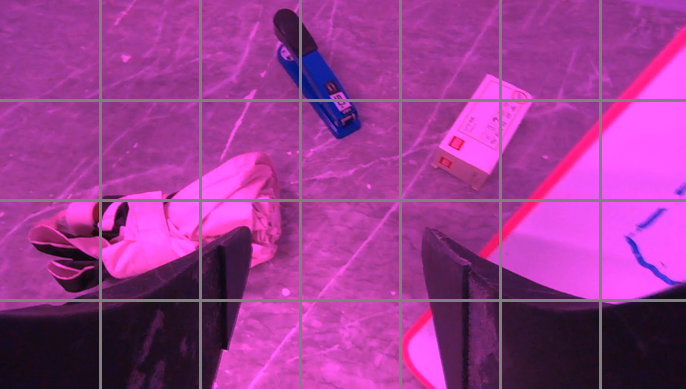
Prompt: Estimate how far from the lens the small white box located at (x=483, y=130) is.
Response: Close to 0.345 m.

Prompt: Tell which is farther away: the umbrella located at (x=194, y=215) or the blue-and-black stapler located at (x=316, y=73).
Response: The blue-and-black stapler is the farther one.

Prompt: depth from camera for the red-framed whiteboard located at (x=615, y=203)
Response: The red-framed whiteboard located at (x=615, y=203) sits about 0.181 m away.

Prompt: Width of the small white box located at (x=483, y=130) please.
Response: Best guess: 0.055 m.

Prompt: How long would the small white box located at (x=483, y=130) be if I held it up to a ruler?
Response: 0.116 m or so.

